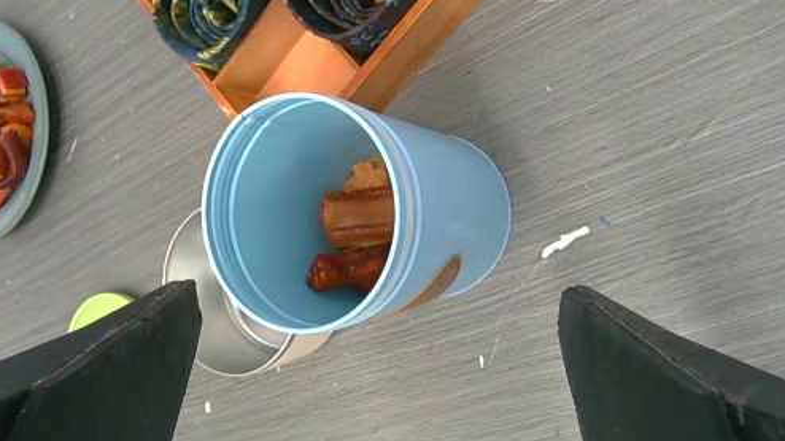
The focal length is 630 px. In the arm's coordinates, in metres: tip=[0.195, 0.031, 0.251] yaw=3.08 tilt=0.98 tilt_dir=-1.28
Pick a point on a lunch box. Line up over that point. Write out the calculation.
Lunch box: pixel (364, 218)
Spot straight below the gripper: (573, 262)
Gap right in the image ~ -0.099 m
Gap up in the image ~ 0.025 m
Image right, in the arm's axes = (cos(yaw), sin(yaw)) = (cos(3.08), sin(3.08)) = (-0.998, 0.062)
Image up, in the arm's axes = (-sin(yaw), cos(yaw)) = (-0.062, -0.998)
Move = gap right * image right + gap up * image up = -0.099 * (-0.998, 0.062) + 0.025 * (-0.062, -0.998) = (0.097, -0.031) m
Goal = tip + move = (0.195, 0.031) + (0.097, -0.031) = (0.292, 0.000) m
Length of the move = sqrt(0.097**2 + (-0.031)**2) = 0.102 m
Lined up to begin with (within 0.02 m)? 0.102 >= 0.02, so no
